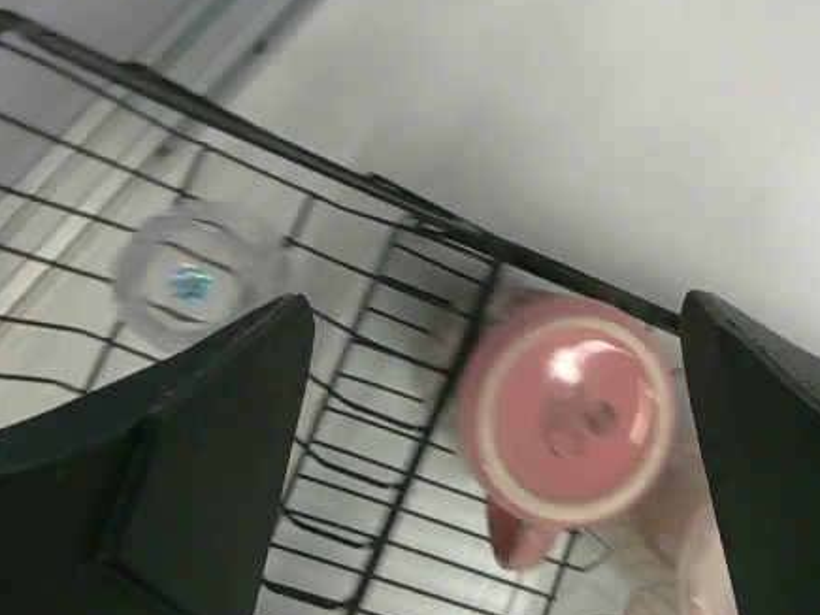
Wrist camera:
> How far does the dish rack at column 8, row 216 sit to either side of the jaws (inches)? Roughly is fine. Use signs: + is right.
-10
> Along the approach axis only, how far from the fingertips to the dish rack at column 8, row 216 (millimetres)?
157
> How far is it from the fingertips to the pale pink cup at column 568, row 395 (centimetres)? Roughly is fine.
14
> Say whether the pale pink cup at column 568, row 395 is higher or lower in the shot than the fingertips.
lower
